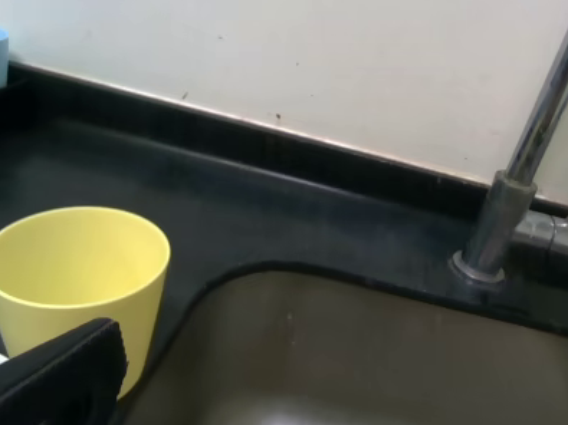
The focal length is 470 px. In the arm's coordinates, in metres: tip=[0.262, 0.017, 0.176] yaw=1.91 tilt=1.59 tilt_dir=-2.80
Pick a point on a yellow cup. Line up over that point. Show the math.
Yellow cup: at (74, 263)
Going straight down, the gripper lands: below the picture
Offset right in the picture ≈ -0.140 m
Offset up in the picture ≈ 0.139 m
Picture right, in the arm's axes = (cos(yaw), sin(yaw)) = (cos(1.91), sin(1.91)) = (-0.333, 0.943)
Picture up, in the arm's axes = (-sin(yaw), cos(yaw)) = (-0.943, -0.333)
Move = offset right × picture right + offset up × picture up = -0.140 × (-0.333, 0.943) + 0.139 × (-0.943, -0.333) = (-0.084, -0.178) m
New position = tip + move = (0.262, 0.017) + (-0.084, -0.178) = (0.178, -0.161) m
Distance to move = √((-0.084)² + (-0.178)²) = 0.197 m
Lined up before moving (within 0.02 m)? 0.197 ≥ 0.02, so no
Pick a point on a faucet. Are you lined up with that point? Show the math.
Faucet: at (508, 223)
Going straight down, the gripper lands: below the picture
Offset right in the picture ≈ 0.145 m
Offset up in the picture ≈ 0.258 m
Picture right, in the arm's axes = (cos(yaw), sin(yaw)) = (cos(1.91), sin(1.91)) = (-0.333, 0.943)
Picture up, in the arm's axes = (-sin(yaw), cos(yaw)) = (-0.943, -0.333)
Move = offset right × picture right + offset up × picture up = 0.145 × (-0.333, 0.943) + 0.258 × (-0.943, -0.333) = (-0.292, 0.051) m
New position = tip + move = (0.262, 0.017) + (-0.292, 0.051) = (-0.030, 0.068) m
Distance to move = √((-0.292)² + 0.051²) = 0.296 m
Lined up (within 0.02 m)? 0.296 ≥ 0.02, so no
